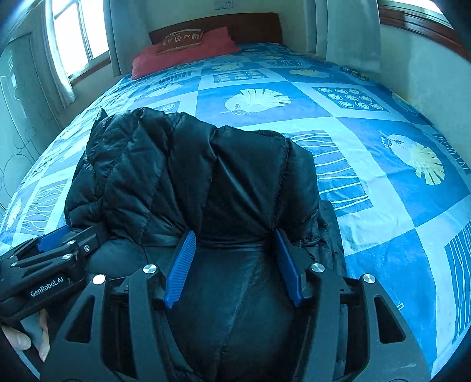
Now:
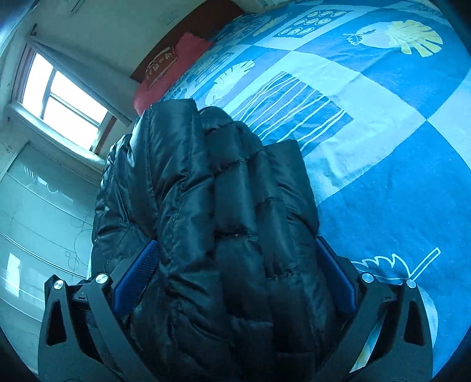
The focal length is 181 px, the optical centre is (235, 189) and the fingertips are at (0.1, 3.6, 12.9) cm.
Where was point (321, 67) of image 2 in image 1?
[358, 150]
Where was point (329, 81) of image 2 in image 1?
[363, 167]
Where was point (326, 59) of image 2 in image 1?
[364, 146]
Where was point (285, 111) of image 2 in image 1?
[323, 170]
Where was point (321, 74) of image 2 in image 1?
[358, 156]
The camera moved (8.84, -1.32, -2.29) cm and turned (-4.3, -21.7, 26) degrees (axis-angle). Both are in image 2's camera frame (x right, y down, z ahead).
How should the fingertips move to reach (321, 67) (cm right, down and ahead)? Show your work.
Same point in image 1: (358, 150)
Lens distortion: too large to triangulate
Depth ≈ 15.0 cm
Right of the camera ≈ 9.5 cm
Down from the camera ≈ -13.6 cm
Offset = (right, down, depth) - fingertips = (9.5, -13.6, 15.0) - (0.1, 3.6, 12.9) = (9.4, -17.2, 2.1) cm
Would the fingertips close on that exact spot? no
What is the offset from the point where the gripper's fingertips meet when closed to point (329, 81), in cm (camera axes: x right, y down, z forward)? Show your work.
Same point in image 1: (363, 167)
Lens distortion: too large to triangulate
Depth ≈ 13.4 cm
Right of the camera ≈ 9.1 cm
Down from the camera ≈ -10.4 cm
Offset = (right, down, depth) - fingertips = (9.1, -10.4, 13.4) - (0.1, 3.6, 12.9) = (9.0, -14.0, 0.5) cm
Would the fingertips close on that exact spot? no
